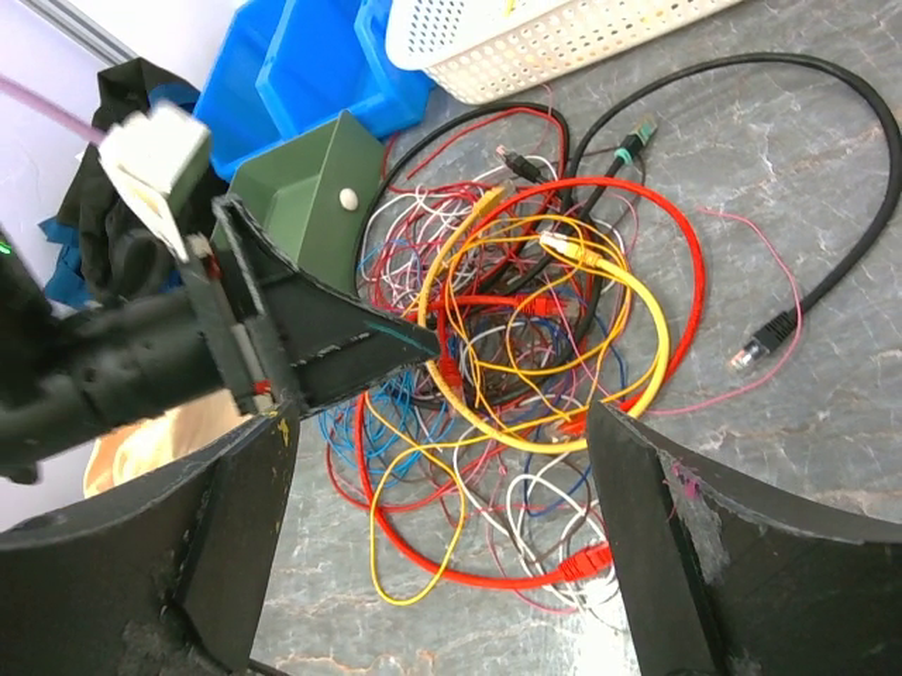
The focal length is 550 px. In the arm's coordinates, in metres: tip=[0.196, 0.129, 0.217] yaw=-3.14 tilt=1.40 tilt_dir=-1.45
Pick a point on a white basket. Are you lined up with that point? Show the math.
White basket: at (486, 49)
Spot straight below the gripper: (667, 523)
Offset right in the picture ≈ -0.049 m
Offset up in the picture ≈ 0.362 m
Picture right, in the arm's axes = (cos(yaw), sin(yaw)) = (cos(-3.14), sin(-3.14)) = (-1.000, -0.002)
Picture up, in the arm's axes = (-sin(yaw), cos(yaw)) = (0.002, -1.000)
Move = offset right × picture right + offset up × picture up = -0.049 × (-1.000, -0.002) + 0.362 × (0.002, -1.000) = (0.050, -0.362) m
Goal = tip + move = (0.196, 0.129) + (0.050, -0.362) = (0.246, -0.233) m
Length of the move = √(0.050² + (-0.362)²) = 0.365 m
Lined up (within 0.02 m)? 0.365 ≥ 0.02, so no
